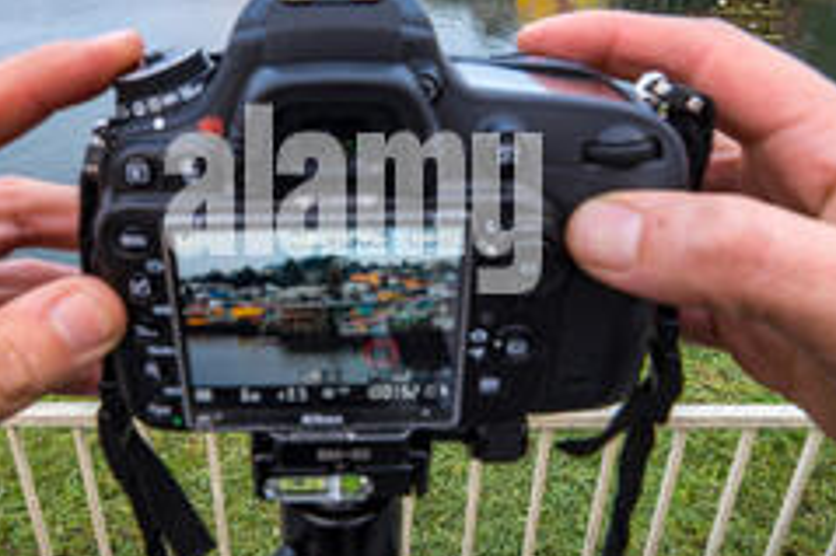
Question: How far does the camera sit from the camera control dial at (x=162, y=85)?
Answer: approx. 20.8 centimetres

